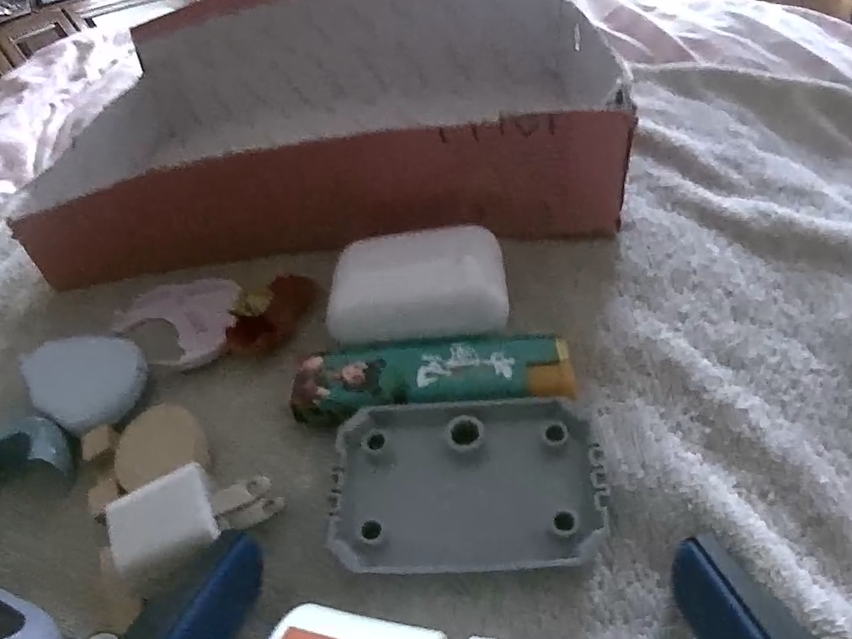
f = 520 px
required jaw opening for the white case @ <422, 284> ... 2.1 in
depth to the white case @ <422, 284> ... 5.8 in
